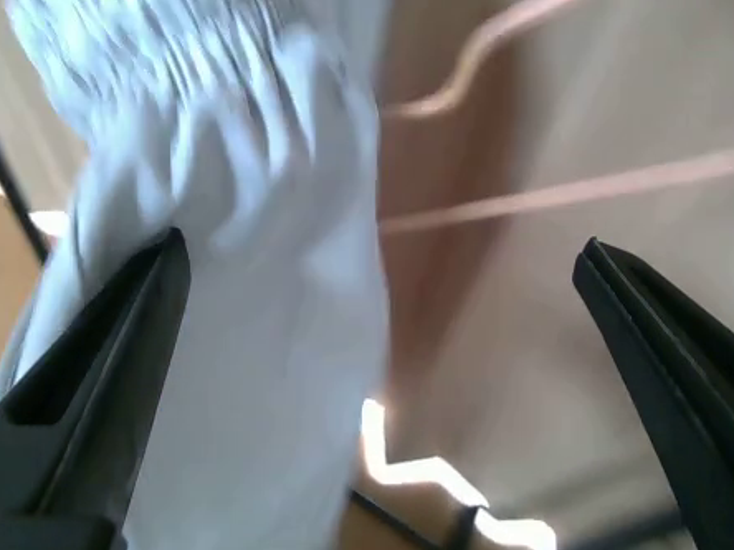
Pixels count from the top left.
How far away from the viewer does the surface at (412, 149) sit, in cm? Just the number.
48.8
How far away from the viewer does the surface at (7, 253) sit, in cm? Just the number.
117.5
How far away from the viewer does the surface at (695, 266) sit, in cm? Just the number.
39.4
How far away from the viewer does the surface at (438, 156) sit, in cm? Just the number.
47.5
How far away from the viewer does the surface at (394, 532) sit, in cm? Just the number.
97.2
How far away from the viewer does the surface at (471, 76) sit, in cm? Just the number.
40.4
